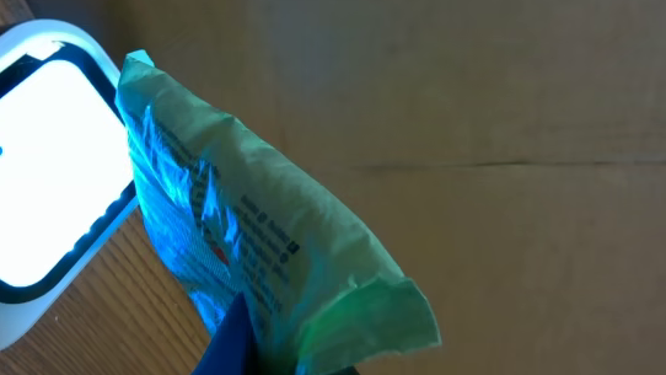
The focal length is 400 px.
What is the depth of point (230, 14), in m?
0.22
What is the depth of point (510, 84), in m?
0.19
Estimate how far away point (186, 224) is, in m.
0.11
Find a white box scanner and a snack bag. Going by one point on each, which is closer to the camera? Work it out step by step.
White box scanner: pixel (11, 188), depth ≈ 13.9 cm
Snack bag: pixel (253, 232), depth ≈ 8.3 cm
Compare the depths: 8.3 < 13.9
Closer to the camera: snack bag
